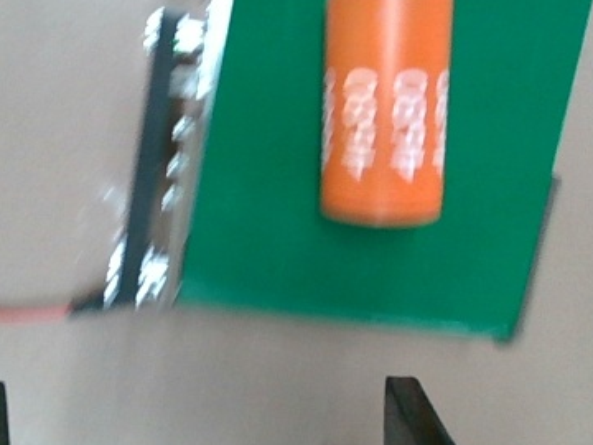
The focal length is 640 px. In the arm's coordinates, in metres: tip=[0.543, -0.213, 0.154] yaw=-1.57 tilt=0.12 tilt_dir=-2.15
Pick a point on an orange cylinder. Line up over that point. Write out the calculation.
Orange cylinder: at (387, 58)
Going straight down, the gripper lands at: (190, 270)
Error right in the picture ≈ 0.073 m
Error up in the picture ≈ 0.083 m
Picture right, in the arm's axes = (cos(yaw), sin(yaw)) = (cos(-1.57), sin(-1.57)) = (0.001, -1.000)
Picture up, in the arm's axes = (-sin(yaw), cos(yaw)) = (1.000, 0.001)
Move = error right × picture right + error up × picture up = 0.073 × (0.001, -1.000) + 0.083 × (1.000, 0.001) = (0.083, -0.073) m
Goal = tip + move = (0.543, -0.213) + (0.083, -0.073) = (0.626, -0.286) m
Length of the move = √(0.083² + (-0.073)²) = 0.111 m
Already lined up (within 0.02 m)? 0.111 ≥ 0.02, so no
